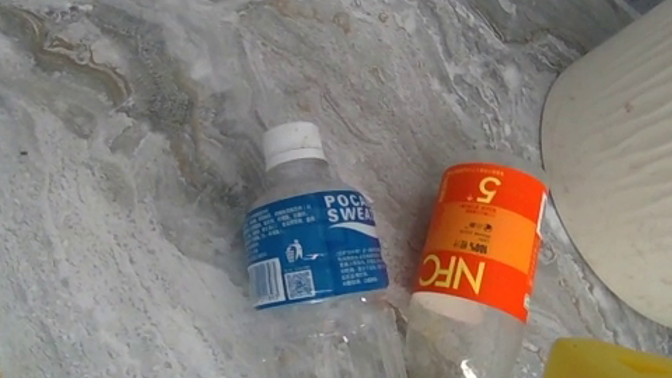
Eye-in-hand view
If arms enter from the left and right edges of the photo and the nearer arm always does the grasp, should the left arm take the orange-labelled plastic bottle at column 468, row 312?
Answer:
No.
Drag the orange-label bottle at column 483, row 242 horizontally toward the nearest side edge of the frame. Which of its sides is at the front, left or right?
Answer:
Right.
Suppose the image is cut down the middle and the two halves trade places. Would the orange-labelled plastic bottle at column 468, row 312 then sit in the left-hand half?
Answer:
Yes.
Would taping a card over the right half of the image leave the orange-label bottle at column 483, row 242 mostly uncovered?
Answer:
No.
